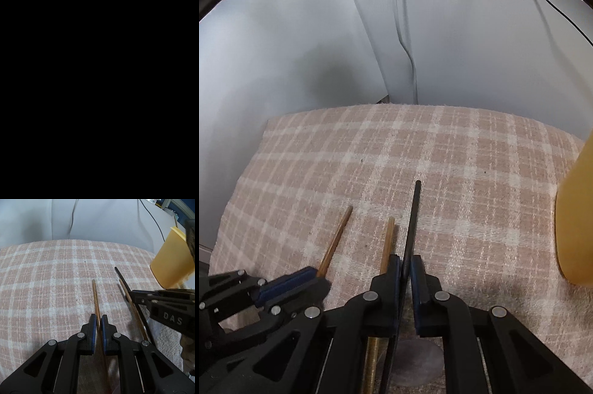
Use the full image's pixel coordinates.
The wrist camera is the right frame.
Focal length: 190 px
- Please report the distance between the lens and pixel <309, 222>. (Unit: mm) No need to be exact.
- 157 mm
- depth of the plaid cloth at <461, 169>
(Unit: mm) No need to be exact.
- 145 mm
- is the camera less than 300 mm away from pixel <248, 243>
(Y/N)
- Y
